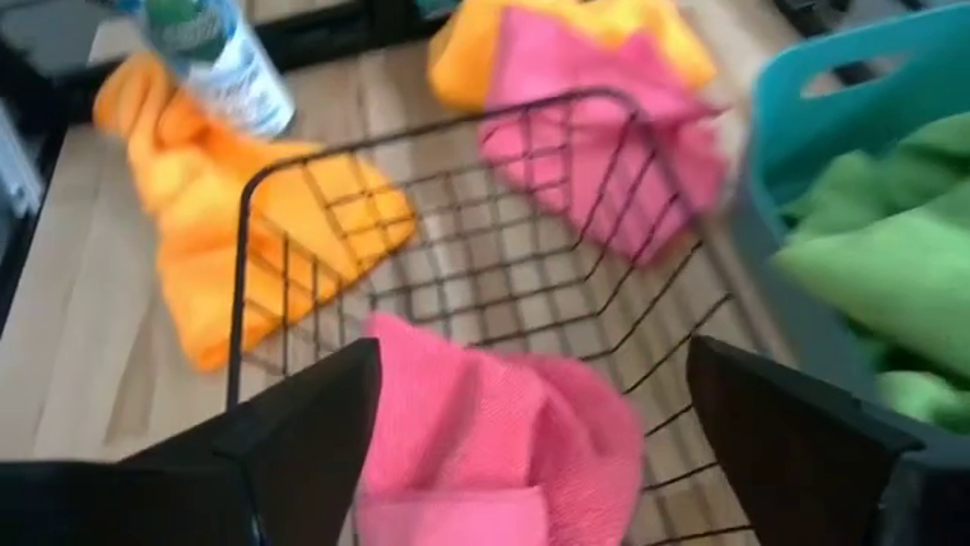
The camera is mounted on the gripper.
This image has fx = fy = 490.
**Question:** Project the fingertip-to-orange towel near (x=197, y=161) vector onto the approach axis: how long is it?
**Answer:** About 0.323 m, forward only.

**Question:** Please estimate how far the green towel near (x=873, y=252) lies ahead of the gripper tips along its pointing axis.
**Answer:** 0.127 m from the fingertips.

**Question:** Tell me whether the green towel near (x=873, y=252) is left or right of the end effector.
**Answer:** I'd say right.

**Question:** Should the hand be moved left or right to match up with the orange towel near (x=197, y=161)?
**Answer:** Left!

